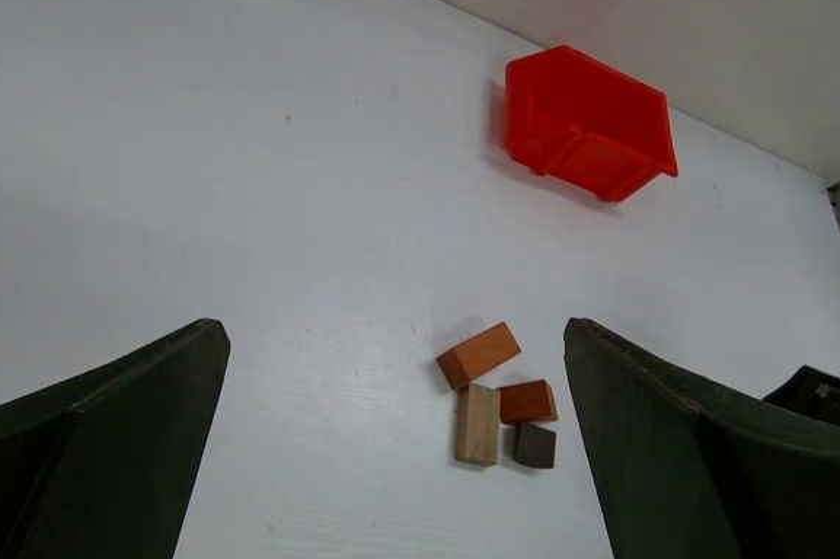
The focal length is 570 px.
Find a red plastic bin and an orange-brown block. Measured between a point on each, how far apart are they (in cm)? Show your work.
Red plastic bin: at (571, 105), depth ≈ 65.7 cm
Orange-brown block: at (470, 360), depth ≈ 44.8 cm
Gap in the image plane ≈ 29.4 cm
Depth gap = 65.7 - 44.8 = 20.9 cm
Distance = √(gap in the image plane² + depth gap²) = √(29.4² + 20.9²) = 36.1 cm
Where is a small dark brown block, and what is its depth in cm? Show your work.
Position in the image: (535, 444)
Edges: (532, 468), (536, 426)
Span in the image = √((536 - 532)² + (468 - 426)²) = 42 px
True span ≈ 3.3 cm
Depth = focal length × true span / span in the image = 570 × 3.3 / 42 = 44.8 cm
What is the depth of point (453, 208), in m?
0.544
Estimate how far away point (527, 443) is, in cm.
45.1
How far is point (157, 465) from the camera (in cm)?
11.3
